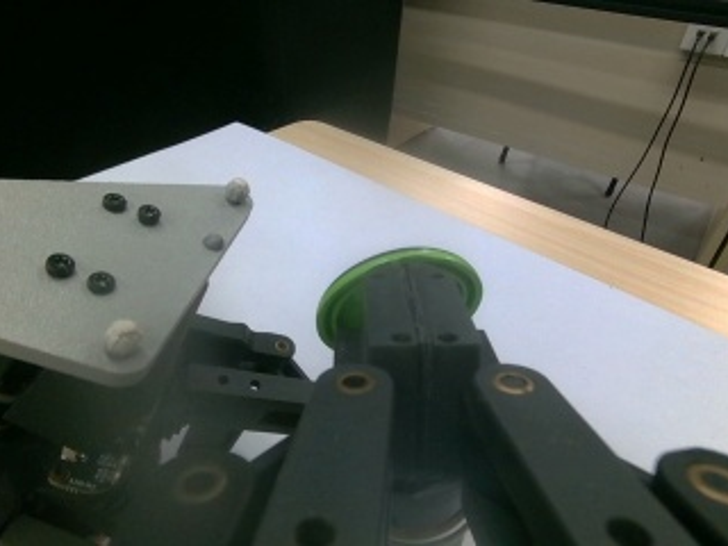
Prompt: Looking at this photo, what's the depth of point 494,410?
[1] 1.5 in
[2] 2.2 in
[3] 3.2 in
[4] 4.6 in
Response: 3

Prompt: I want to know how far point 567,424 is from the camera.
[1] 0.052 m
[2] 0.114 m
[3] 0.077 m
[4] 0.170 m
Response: 3

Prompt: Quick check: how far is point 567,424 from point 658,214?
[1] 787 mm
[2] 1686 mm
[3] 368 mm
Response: 2

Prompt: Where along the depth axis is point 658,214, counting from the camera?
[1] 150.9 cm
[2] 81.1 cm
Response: 1

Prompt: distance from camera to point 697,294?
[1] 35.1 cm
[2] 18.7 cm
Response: 1

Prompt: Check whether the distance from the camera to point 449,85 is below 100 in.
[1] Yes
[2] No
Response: 1

